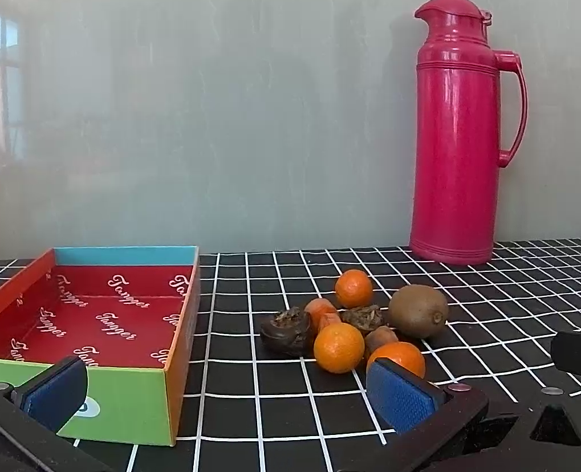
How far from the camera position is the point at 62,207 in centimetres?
60.9

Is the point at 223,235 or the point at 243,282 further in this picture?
the point at 223,235

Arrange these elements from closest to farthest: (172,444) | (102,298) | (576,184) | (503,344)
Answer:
1. (172,444)
2. (503,344)
3. (102,298)
4. (576,184)

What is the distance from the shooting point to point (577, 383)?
0.968 feet

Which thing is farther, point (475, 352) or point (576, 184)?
point (576, 184)

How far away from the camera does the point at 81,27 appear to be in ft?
1.792

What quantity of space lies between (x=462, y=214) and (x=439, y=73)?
0.203m

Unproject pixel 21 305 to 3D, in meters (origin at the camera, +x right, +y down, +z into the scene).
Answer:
(-0.255, 0.065, 0.345)

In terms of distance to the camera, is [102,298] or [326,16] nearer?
[102,298]

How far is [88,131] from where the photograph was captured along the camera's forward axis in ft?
1.932

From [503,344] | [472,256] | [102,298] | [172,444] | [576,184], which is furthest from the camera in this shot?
[576,184]

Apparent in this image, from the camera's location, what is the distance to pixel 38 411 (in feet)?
0.285

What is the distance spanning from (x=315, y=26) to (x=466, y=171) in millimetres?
311

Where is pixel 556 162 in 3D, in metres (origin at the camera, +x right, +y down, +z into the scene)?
(0.533, -0.150, 0.718)

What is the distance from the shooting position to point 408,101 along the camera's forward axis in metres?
0.651

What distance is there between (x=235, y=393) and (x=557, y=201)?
75.5 cm

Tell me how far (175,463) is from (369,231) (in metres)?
0.529

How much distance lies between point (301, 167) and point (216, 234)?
0.168 m

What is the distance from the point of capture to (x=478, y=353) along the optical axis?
356 millimetres

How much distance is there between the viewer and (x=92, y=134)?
0.591m

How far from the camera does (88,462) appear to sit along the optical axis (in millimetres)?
59

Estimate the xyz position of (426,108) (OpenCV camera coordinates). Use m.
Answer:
(0.203, -0.187, 0.588)

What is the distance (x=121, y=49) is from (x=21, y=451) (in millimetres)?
637
